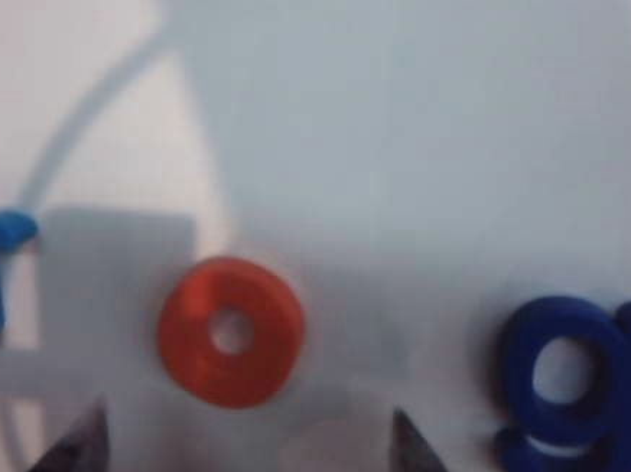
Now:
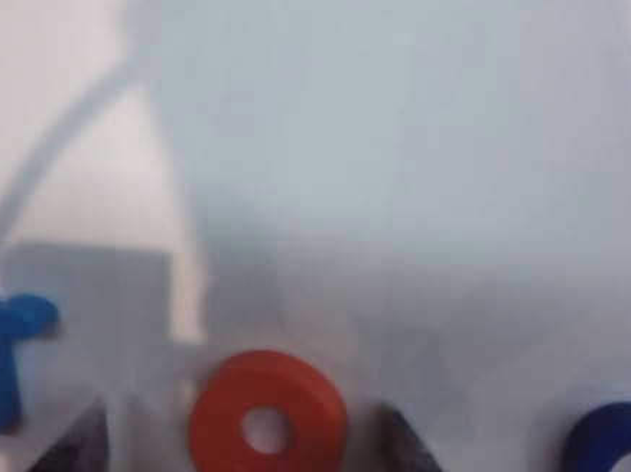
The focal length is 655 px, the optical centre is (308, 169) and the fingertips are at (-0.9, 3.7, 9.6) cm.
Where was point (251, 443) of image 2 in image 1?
[216, 342]
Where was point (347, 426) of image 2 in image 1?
[302, 331]
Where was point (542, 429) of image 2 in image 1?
[478, 324]
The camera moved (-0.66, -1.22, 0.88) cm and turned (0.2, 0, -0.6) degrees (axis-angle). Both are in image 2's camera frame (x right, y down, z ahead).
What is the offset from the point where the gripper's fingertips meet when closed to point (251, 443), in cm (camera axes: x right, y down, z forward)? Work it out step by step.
Match in image 1: (216, 342)
Lens distortion: small
Without the rotation = (216, 342) rotated by (-0.2, 0, 0.6) degrees = (214, 343)
Parallax in y = 343 - 443 = -100 px
Pixels from centre = 343 - 169 = 174 px
Depth = (focal length × move down - pixels from centre × move ahead) / parallax = (655 × (-1.22) - 174 × 0.88) / (-100) = (-799.1 - 153.12) / (-100) = -952.22 / (-100) = 9.5 cm
Right of the camera = (x - centre x) × depth / focal length = (251 - 308) × 9.5 / 655 = -0.8 cm
Down from the camera = (y - centre y) × depth / focal length = (443 - 169) × 9.5 / 655 = 4.0 cm
Offset = (right, down, depth) - fingertips = (-0.8, 4.0, 9.5) - (-0.9, 3.7, 9.6) = (0.1, 0.3, -0.1) cm
Between the fingers? yes
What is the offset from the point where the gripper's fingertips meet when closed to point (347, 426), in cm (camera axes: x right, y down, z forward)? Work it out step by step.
Match in image 1: (302, 331)
Lens distortion: small
Without the rotation = (302, 331) rotated by (-0.2, 0, 0.6) degrees = (300, 333)
Parallax in y = 333 - 426 = -93 px
Pixels from centre = 333 - 169 = 164 px
Depth = (focal length × move down - pixels from centre × move ahead) / parallax = (655 × (-1.22) - 164 × 0.88) / (-93) = (-799.1 - 144.32) / (-93) = -943.42 / (-93) = 10.1 cm
Right of the camera = (x - centre x) × depth / focal length = (347 - 308) × 10.1 / 655 = 0.6 cm
Down from the camera = (y - centre y) × depth / focal length = (426 - 169) × 10.1 / 655 = 4.0 cm
Offset = (right, down, depth) - fingertips = (0.6, 4.0, 10.1) - (-0.9, 3.7, 9.6) = (1.5, 0.3, 0.5) cm
Between the fingers? yes
